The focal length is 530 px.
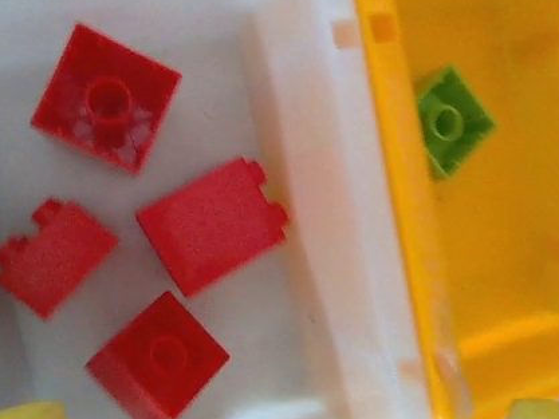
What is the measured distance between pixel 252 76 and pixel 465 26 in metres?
0.095

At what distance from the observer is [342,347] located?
16.4 centimetres

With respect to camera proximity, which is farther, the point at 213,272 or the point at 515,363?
the point at 515,363

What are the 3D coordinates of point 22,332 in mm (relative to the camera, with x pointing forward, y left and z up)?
(181, 89, -43)

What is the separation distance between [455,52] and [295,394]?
15.6 cm

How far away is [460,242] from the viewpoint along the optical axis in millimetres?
227

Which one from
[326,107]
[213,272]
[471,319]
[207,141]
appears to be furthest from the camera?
[471,319]

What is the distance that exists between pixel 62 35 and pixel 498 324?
0.682ft

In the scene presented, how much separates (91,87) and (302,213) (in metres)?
0.074

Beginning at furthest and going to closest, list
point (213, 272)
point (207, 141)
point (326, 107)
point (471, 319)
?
point (471, 319) → point (207, 141) → point (213, 272) → point (326, 107)

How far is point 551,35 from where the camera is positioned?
20.5 centimetres

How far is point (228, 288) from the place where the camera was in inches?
7.93

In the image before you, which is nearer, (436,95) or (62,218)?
(62,218)

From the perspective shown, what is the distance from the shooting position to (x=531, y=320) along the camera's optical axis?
0.235m

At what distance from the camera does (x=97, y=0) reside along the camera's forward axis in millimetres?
144

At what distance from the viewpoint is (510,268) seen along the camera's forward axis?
235 mm

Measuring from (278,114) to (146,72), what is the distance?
0.045m

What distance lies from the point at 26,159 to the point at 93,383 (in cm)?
8.3

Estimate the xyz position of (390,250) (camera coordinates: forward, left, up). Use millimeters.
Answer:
(135, -29, -11)

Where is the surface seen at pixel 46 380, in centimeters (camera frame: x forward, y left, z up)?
(18.3, 8.2, -6.1)

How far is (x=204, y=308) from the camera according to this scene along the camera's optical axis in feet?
0.652

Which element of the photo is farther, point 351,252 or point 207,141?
point 207,141

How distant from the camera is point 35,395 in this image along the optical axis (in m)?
0.181
